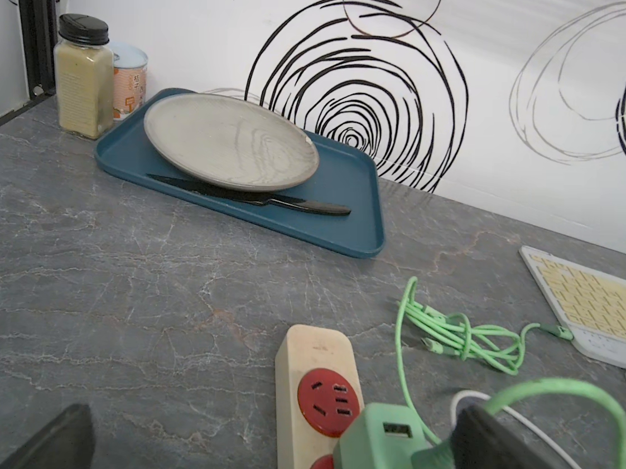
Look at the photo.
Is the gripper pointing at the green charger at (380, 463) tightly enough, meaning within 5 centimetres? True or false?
False
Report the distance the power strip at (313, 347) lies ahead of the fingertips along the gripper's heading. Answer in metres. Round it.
It's 0.11 metres.
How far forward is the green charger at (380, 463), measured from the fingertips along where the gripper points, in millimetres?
25 millimetres from the fingertips.
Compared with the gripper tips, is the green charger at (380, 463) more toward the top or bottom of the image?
The green charger at (380, 463) is nearer the bottom of the image than the gripper tips.
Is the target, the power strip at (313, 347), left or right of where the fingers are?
The power strip at (313, 347)? right.
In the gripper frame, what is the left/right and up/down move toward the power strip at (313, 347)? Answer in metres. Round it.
Go 0.02 metres to the right and 0.10 metres down.
